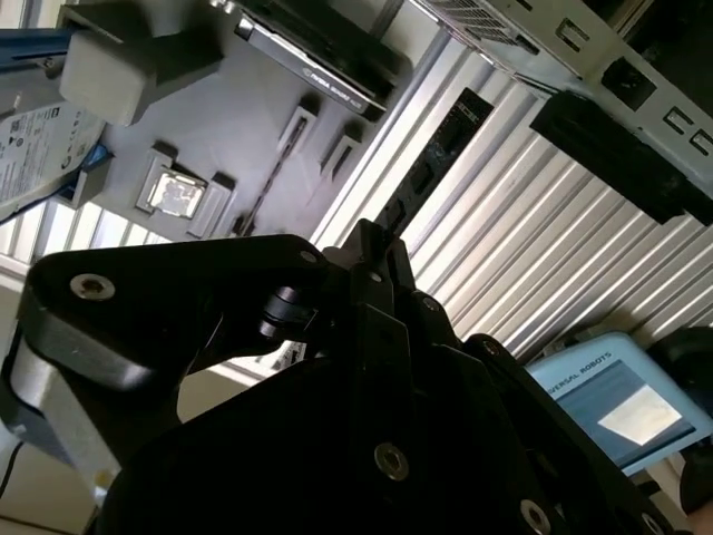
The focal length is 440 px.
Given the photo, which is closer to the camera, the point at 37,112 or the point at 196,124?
the point at 37,112

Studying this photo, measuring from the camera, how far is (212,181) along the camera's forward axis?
328mm

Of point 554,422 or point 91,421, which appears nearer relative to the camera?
point 91,421

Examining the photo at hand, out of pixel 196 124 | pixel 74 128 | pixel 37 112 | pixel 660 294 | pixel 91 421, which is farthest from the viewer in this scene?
pixel 660 294

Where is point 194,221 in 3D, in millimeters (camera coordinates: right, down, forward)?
(-127, -36, 347)

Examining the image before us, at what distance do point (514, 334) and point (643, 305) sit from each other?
122 mm

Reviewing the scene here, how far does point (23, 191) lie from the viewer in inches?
10.02

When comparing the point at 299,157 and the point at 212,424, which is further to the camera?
the point at 299,157

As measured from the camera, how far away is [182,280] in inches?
3.23

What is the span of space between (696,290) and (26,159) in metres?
0.530

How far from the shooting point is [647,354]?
0.410 meters

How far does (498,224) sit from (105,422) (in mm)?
345

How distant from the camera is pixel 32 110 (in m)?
0.223

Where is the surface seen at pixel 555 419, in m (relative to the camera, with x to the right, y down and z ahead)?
(0.044, 0.034, 0.097)

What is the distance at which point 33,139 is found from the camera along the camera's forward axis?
0.778 ft

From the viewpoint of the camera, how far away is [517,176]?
0.344 metres

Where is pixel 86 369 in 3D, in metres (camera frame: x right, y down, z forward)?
(-0.041, 0.016, 0.066)

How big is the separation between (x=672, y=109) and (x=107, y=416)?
0.193 m

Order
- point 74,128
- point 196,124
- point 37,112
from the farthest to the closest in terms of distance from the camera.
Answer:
point 196,124, point 74,128, point 37,112

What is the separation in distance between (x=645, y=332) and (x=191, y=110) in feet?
1.494

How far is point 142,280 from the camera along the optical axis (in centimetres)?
7.8

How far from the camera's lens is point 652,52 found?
0.288 metres

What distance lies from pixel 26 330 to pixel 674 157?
0.676 ft
